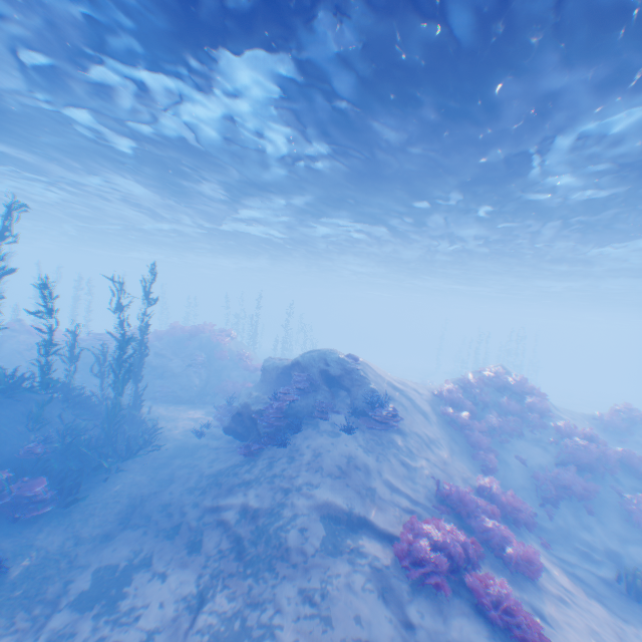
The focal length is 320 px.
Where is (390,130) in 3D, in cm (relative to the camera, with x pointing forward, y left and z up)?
(1098, -238, 650)

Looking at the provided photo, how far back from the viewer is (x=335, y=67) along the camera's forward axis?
28.0 feet

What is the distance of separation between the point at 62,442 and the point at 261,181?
45.8 ft

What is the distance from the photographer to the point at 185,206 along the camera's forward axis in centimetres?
2233

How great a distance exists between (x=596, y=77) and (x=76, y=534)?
17.7m

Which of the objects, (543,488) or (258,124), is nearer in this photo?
(258,124)

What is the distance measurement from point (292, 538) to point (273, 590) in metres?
1.14

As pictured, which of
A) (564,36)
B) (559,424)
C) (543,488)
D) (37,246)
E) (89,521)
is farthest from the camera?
(37,246)

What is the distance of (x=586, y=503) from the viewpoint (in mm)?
11781

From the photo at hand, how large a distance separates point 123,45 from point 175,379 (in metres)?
16.2

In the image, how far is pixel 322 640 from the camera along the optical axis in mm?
6023

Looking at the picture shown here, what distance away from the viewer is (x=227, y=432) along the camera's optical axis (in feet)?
43.7

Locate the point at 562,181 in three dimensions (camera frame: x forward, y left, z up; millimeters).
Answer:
(12883, -9682, 5616)

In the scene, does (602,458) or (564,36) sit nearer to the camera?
(564,36)

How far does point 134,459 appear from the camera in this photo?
11891 mm

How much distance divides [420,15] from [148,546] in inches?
552

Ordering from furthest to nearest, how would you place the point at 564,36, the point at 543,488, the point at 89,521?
the point at 543,488 > the point at 89,521 > the point at 564,36

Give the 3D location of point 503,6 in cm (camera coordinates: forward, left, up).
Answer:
(646, -366, 633)

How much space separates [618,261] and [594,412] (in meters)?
11.6

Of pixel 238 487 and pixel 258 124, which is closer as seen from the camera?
pixel 238 487

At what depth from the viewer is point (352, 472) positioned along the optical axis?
9.58 meters

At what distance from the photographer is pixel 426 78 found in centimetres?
853

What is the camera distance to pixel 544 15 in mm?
6535
